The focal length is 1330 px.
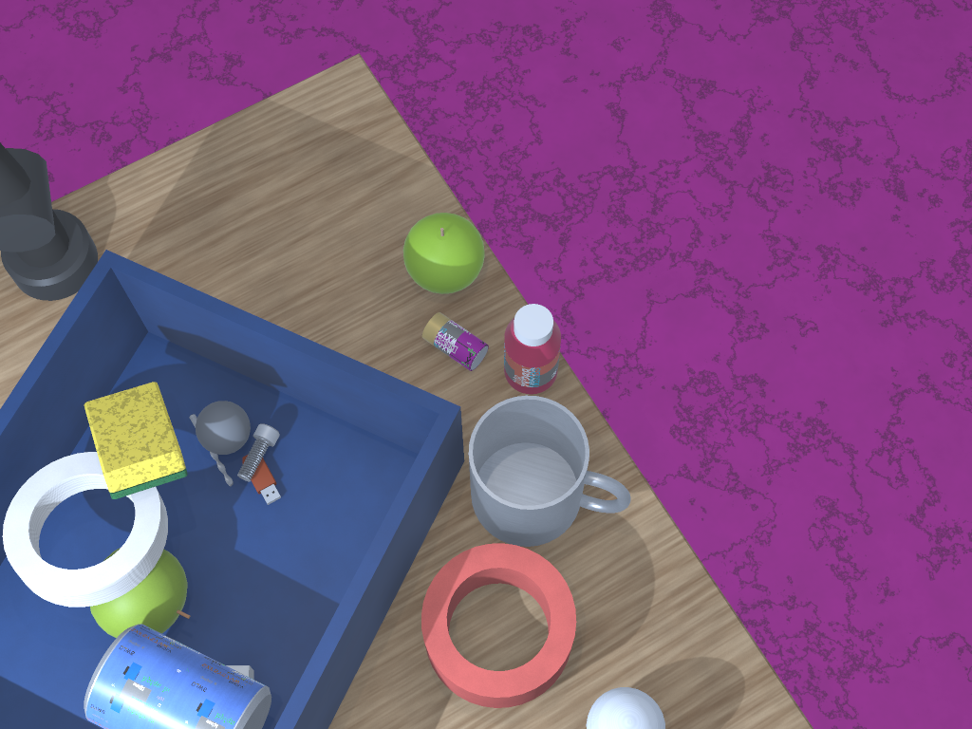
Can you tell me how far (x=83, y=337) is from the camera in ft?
3.305

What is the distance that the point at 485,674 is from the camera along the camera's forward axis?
3.125ft

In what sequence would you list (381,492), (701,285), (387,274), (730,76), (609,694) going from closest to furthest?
(609,694) < (381,492) < (387,274) < (701,285) < (730,76)

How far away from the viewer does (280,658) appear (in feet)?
3.291

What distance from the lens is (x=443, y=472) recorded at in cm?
100.0

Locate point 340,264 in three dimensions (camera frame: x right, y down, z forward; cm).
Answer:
(-12.5, -8.6, 113.8)

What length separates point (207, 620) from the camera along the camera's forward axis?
1.015 metres

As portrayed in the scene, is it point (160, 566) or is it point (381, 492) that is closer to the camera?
point (160, 566)

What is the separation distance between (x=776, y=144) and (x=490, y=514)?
45.76 inches

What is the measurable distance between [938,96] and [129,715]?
1587 millimetres

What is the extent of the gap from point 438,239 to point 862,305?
0.983 metres

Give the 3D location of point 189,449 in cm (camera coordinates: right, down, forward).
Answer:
(-23.9, 6.8, 107.0)

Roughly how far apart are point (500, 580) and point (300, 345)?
23.7 centimetres

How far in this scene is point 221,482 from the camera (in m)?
1.058

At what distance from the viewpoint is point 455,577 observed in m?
0.981

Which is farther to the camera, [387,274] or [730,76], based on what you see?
[730,76]

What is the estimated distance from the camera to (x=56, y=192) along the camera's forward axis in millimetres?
1959
